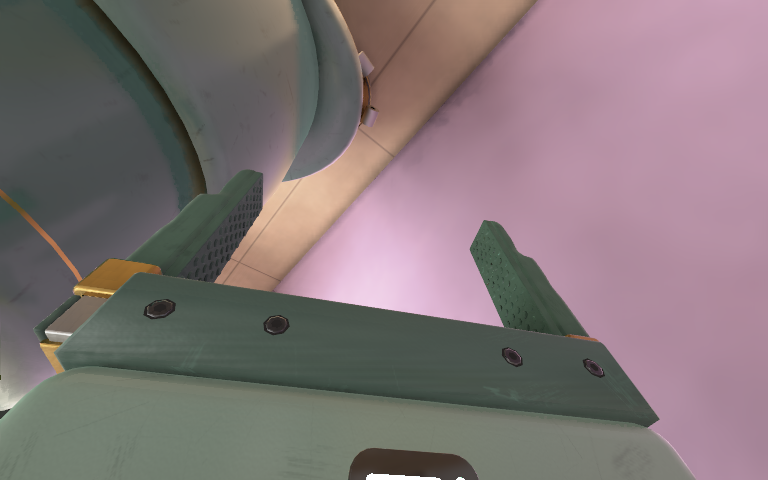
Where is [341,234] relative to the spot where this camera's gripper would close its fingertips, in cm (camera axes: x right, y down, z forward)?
(-10.8, -0.1, 63.4)

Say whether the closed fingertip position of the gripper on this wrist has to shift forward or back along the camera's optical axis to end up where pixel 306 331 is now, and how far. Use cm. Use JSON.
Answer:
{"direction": "back", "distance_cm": 9.4}

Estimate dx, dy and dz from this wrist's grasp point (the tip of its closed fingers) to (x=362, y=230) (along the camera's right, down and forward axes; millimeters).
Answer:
(-45, -9, 533)

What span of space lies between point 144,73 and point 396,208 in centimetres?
46.7

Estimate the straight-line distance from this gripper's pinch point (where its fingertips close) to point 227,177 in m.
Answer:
0.121

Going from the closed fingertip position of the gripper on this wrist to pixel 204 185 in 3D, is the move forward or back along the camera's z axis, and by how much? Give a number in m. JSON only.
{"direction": "forward", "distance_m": 0.062}

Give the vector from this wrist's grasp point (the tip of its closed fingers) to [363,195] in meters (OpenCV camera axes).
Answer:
(-0.051, -0.107, 0.650)

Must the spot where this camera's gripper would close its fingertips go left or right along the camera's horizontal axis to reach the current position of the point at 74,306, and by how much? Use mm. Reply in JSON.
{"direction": "left", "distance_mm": 60}

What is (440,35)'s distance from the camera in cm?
59.7

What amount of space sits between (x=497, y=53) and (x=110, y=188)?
66.6 centimetres

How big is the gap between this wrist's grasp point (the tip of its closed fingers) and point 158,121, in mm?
135

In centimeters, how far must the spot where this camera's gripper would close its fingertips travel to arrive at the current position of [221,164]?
11.9

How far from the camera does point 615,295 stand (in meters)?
0.226

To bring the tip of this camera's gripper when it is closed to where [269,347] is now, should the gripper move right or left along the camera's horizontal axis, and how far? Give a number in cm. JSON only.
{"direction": "left", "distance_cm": 1.6}

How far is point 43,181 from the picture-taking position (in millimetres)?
117

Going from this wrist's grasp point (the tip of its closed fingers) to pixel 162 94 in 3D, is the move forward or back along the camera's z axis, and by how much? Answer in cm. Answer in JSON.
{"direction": "forward", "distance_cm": 1.9}

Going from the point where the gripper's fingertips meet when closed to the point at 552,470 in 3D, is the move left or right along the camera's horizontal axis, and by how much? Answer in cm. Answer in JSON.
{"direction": "right", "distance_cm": 3.1}

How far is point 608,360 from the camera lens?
0.072 meters

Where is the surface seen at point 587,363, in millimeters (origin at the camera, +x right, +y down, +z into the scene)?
(47, 29, 69)

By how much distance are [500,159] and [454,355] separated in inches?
16.07
